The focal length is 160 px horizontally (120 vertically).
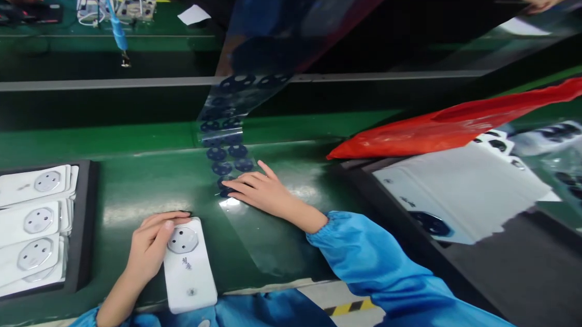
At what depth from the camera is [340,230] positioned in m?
0.359

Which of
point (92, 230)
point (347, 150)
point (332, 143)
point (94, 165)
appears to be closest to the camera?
point (92, 230)

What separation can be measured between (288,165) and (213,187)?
20.9 centimetres

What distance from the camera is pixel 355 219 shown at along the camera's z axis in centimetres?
37.3

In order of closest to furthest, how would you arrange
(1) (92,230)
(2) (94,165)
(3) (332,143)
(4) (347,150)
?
(1) (92,230)
(2) (94,165)
(4) (347,150)
(3) (332,143)

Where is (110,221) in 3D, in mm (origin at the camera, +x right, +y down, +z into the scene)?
(-331, 159, 215)

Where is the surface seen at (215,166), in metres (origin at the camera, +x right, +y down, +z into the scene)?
(-0.167, 0.010, 0.366)

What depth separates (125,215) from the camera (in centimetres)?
23.3

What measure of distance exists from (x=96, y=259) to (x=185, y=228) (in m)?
0.192

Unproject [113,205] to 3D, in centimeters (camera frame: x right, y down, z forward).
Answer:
(-33.7, 12.2, 22.3)

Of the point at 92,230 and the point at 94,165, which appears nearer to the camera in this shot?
the point at 92,230

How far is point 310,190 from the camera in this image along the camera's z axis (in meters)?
0.469

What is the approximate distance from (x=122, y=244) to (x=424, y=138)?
0.651m

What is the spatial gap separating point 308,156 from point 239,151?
7.48 inches

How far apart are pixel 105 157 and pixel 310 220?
469mm

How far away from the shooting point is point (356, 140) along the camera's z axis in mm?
425

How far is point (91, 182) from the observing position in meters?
0.200

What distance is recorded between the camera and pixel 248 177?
343 mm

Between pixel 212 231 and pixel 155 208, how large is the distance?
0.135 meters

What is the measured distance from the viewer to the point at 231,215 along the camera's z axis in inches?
13.54

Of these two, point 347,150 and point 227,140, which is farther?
point 347,150

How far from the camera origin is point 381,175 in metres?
0.464

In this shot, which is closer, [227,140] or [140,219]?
[140,219]
